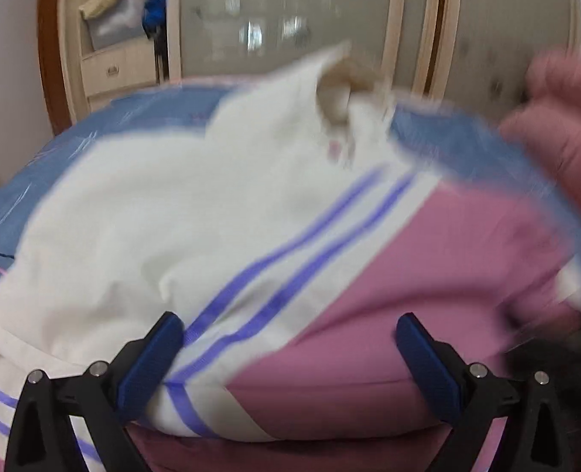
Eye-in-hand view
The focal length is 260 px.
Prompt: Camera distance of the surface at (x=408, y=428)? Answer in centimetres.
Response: 7.9 cm.

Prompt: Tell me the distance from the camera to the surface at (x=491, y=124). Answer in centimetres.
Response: 80.9 cm.

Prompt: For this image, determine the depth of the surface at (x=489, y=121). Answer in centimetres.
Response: 80.0 cm.

